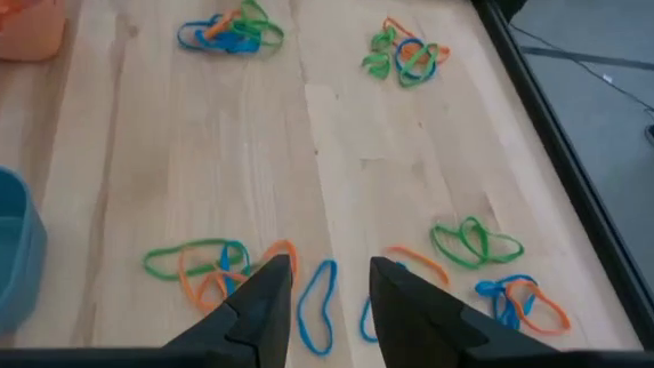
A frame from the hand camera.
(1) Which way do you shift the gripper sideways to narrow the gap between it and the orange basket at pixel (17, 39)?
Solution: Left.
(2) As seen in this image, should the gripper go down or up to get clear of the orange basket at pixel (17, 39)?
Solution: Down.
